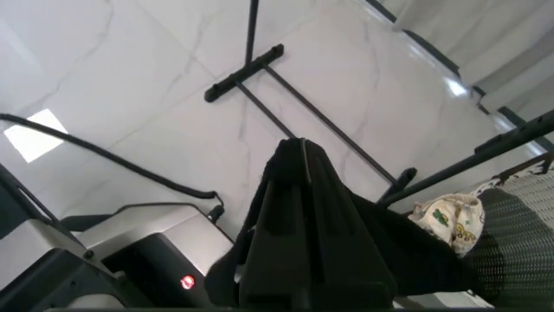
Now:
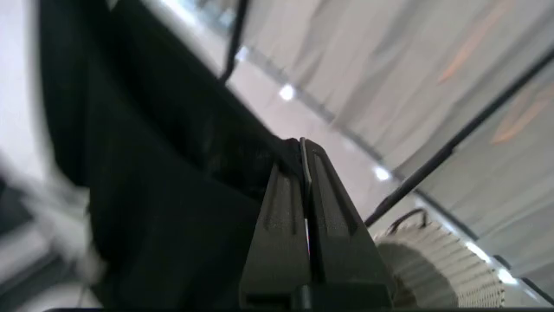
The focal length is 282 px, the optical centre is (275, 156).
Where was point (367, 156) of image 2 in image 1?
[438, 65]
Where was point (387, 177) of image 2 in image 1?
[463, 92]
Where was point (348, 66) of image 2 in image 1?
out of view
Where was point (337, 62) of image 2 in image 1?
out of view
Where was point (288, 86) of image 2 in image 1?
out of view
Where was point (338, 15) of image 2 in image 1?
out of view
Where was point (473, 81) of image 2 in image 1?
out of view
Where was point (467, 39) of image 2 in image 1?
out of view
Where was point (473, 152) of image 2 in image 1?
out of view
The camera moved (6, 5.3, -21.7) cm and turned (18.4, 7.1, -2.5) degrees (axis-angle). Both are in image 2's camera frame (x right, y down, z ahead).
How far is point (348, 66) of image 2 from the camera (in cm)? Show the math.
Same point in image 1: out of view, so can't triangulate
Depth ≈ 161.9 cm
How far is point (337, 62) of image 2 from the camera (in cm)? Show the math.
Same point in image 1: out of view, so can't triangulate
Depth ≈ 165.6 cm
